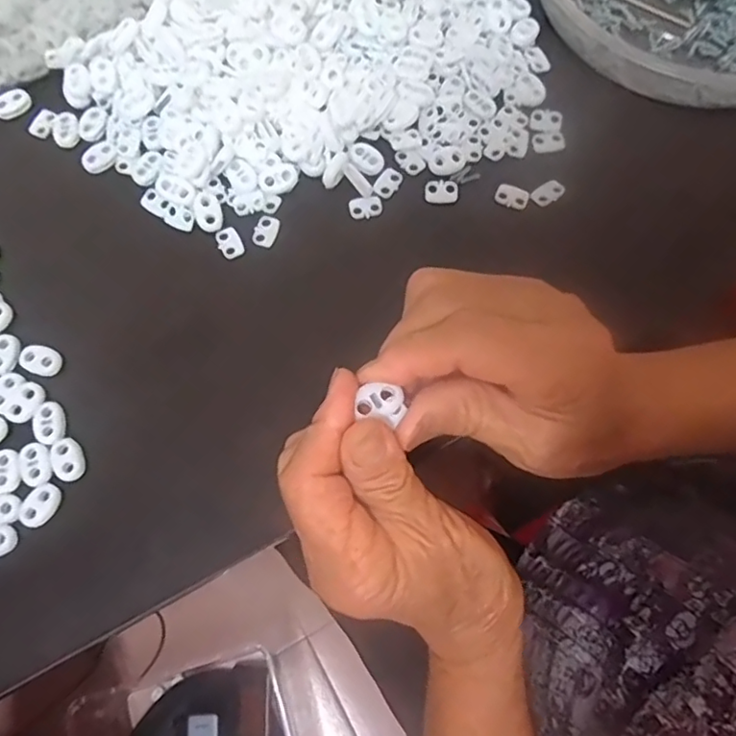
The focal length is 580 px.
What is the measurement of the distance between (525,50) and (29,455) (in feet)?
1.223

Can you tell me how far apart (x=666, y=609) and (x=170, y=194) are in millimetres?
347

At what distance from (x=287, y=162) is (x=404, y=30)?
115mm

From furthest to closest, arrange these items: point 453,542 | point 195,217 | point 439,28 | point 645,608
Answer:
point 439,28
point 195,217
point 645,608
point 453,542

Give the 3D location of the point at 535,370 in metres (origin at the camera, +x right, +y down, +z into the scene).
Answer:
(0.056, 0.001, 0.196)

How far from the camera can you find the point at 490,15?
375 mm

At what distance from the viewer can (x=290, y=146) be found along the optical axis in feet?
1.116

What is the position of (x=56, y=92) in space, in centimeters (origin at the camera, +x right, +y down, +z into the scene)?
(-19.3, -17.0, 36.6)

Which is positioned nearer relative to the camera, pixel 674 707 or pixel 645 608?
pixel 674 707

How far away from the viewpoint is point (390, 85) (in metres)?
0.351

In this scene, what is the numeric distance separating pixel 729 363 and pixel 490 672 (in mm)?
172

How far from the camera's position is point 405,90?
35.0 centimetres

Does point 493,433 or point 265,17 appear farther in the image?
point 265,17

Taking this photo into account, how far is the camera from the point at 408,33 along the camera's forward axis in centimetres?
37.0

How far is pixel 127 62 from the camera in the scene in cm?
35.8

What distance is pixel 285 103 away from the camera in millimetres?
340

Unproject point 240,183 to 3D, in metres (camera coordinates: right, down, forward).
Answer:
(-0.074, -0.106, 0.339)

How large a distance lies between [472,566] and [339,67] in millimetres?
296

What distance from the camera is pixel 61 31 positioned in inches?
14.27

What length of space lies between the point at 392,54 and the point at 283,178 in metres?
0.106

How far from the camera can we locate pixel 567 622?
0.328 metres

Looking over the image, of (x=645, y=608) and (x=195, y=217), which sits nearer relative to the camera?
(x=645, y=608)

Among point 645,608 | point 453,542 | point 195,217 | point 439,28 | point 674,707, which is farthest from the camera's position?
point 439,28
